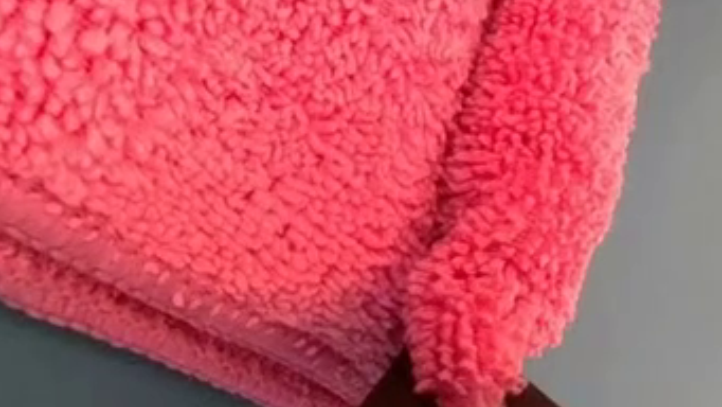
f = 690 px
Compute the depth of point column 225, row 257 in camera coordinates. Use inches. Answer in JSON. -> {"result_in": 3.7}
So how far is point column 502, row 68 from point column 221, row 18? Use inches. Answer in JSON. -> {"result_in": 2.0}
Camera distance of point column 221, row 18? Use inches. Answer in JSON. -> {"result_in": 3.6}
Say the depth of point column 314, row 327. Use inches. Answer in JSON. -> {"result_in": 4.1}
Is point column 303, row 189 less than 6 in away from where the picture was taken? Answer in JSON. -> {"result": true}
